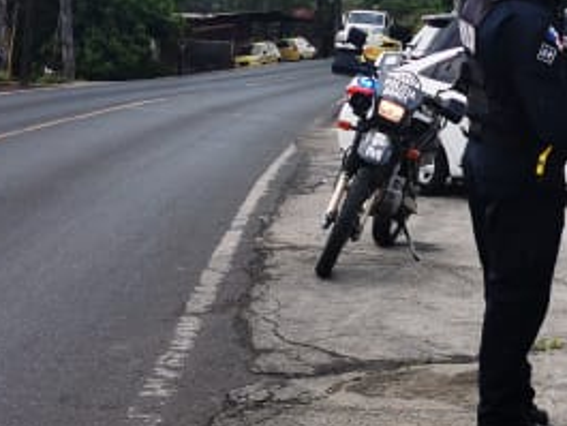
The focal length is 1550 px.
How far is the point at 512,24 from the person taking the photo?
538cm

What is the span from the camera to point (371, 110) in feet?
32.8

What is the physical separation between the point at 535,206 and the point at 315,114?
71.3 ft

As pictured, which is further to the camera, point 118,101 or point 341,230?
point 118,101

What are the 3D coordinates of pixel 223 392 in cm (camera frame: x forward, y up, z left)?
(658, -75, 25)

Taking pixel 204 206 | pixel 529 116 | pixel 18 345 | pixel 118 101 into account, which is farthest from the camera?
pixel 118 101

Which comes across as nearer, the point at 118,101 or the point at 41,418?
the point at 41,418

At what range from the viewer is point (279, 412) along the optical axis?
626 cm

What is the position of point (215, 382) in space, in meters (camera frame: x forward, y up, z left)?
(6.77, -0.73, 0.29)

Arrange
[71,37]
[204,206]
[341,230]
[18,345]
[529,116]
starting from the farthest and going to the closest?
[71,37] > [204,206] > [341,230] > [18,345] > [529,116]

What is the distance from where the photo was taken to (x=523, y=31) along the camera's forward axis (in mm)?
5363

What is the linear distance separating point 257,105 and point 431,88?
50.8ft

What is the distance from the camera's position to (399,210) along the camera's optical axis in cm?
1021

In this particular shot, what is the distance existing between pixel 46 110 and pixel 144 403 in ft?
66.0

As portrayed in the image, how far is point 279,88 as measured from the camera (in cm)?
3804

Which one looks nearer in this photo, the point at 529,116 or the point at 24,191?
the point at 529,116

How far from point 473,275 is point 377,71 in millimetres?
2649

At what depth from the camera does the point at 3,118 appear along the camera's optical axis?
77.2ft

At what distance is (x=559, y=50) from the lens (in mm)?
5368

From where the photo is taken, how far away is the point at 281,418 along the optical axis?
20.2 feet

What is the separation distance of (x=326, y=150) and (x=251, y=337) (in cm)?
1153

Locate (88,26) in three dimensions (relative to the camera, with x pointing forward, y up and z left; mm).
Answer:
(54346, 6243, 6456)

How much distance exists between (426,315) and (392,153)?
1.63 m
